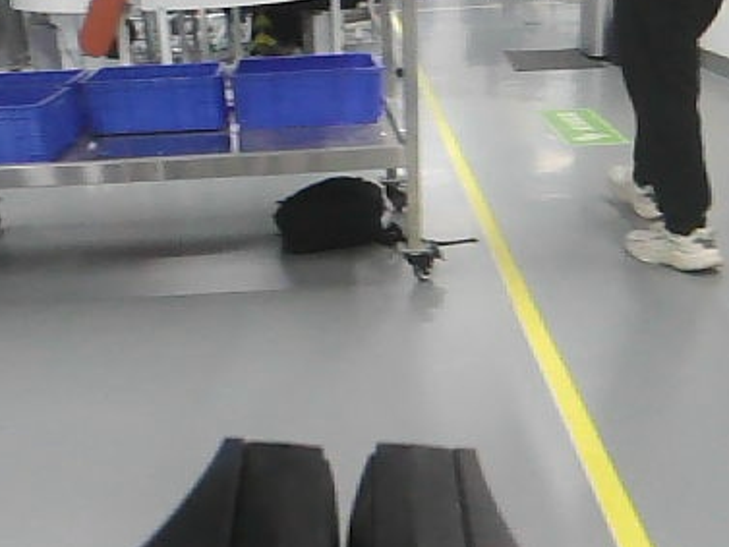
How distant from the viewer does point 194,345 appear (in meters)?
2.380

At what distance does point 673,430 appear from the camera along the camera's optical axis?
193.9 centimetres

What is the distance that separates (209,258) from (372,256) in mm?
504

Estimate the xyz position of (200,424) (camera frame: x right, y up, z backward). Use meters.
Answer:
(-0.350, -0.321, -2.009)

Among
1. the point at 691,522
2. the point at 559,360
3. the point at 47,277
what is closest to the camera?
the point at 691,522

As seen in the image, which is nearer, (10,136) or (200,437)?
(200,437)

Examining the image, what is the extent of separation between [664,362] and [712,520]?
61.3cm

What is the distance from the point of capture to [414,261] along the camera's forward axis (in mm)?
2753

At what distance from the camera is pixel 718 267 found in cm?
277.5

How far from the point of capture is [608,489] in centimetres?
174.1

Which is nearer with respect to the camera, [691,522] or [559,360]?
[691,522]

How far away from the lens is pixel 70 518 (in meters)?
1.703

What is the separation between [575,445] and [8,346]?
1426 mm

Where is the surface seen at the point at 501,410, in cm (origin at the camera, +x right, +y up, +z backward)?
(28.8, -29.0, -202.5)

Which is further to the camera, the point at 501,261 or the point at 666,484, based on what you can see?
the point at 501,261

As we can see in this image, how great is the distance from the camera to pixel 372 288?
268.9 centimetres

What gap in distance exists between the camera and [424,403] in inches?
81.23

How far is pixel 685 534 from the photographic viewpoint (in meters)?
1.619

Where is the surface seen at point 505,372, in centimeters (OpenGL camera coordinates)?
(32.1, -22.6, -219.4)

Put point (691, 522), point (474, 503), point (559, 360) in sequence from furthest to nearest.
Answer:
point (559, 360) → point (691, 522) → point (474, 503)

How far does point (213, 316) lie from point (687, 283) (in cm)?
129.9

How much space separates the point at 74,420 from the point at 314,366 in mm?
560

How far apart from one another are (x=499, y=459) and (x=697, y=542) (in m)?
0.390
